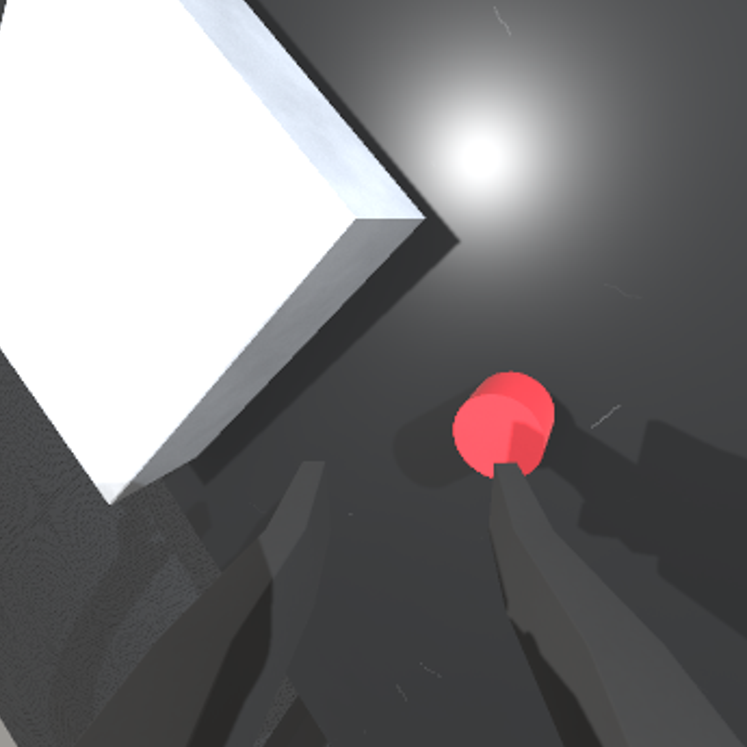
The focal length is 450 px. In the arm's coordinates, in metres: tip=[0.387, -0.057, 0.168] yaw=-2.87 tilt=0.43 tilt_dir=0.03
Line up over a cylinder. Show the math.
Cylinder: pixel (505, 423)
Where the gripper would land: (510, 364)
Error right in the picture ~ 0.005 m
Error up in the picture ~ -0.013 m
Picture right, in the arm's axes = (cos(yaw), sin(yaw)) = (cos(-2.87), sin(-2.87)) = (-0.963, -0.268)
Picture up, in the arm's axes = (-sin(yaw), cos(yaw)) = (0.268, -0.963)
Move = error right * picture right + error up * picture up = 0.005 * (-0.963, -0.268) + (-0.013) * (0.268, -0.963) = (-0.008, 0.011) m
New position = tip + move = (0.387, -0.057) + (-0.008, 0.011) = (0.379, -0.046) m
Length of the move = sqrt((-0.008)**2 + 0.011**2) = 0.014 m
Already lined up (within 0.02 m)? 0.014 < 0.02, so yes
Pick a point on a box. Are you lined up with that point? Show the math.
Box: pixel (154, 198)
Where the gripper would land: (510, 364)
Error right in the picture ~ -0.121 m
Error up in the picture ~ 0.064 m
Picture right, in the arm's axes = (cos(yaw), sin(yaw)) = (cos(-2.87), sin(-2.87)) = (-0.963, -0.268)
Picture up, in the arm's axes = (-sin(yaw), cos(yaw)) = (0.268, -0.963)
Move = error right * picture right + error up * picture up = -0.121 * (-0.963, -0.268) + 0.064 * (0.268, -0.963) = (0.134, -0.029) m
New position = tip + move = (0.387, -0.057) + (0.134, -0.029) = (0.521, -0.086) m
Length of the move = sqrt(0.134**2 + (-0.029)**2) = 0.137 m
Lined up (within 0.02 m)? 0.137 >= 0.02, so no
